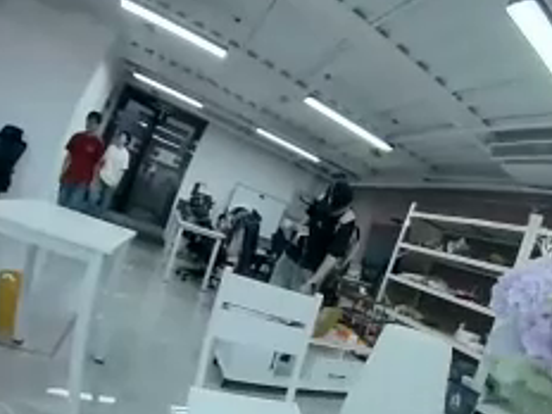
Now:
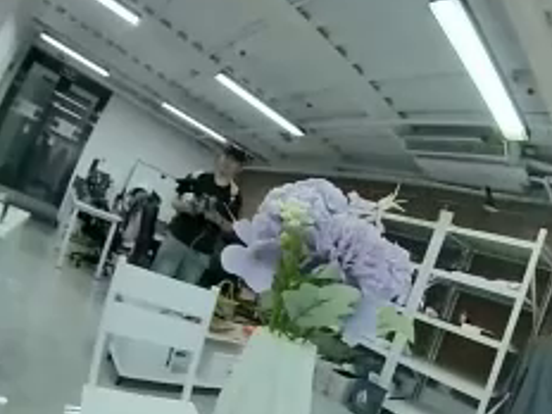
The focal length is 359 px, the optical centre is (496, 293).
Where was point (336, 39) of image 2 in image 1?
[416, 54]
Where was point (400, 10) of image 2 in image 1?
[477, 18]
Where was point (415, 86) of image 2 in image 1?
[498, 93]
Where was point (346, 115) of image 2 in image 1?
[432, 127]
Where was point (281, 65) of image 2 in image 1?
[365, 84]
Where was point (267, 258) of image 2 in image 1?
moved
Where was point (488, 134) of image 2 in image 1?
out of view
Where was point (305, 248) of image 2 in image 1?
moved
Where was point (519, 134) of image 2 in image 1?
out of view
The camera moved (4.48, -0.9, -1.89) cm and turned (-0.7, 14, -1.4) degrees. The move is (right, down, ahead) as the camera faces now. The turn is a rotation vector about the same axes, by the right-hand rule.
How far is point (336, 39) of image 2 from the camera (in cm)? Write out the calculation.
In image 1: (416, 54)
Lens distortion: too large to triangulate
Depth by eye ≈ 255.2 cm
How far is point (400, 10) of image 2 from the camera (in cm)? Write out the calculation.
In image 1: (477, 18)
Lens distortion: too large to triangulate
Depth by eye ≈ 209.0 cm
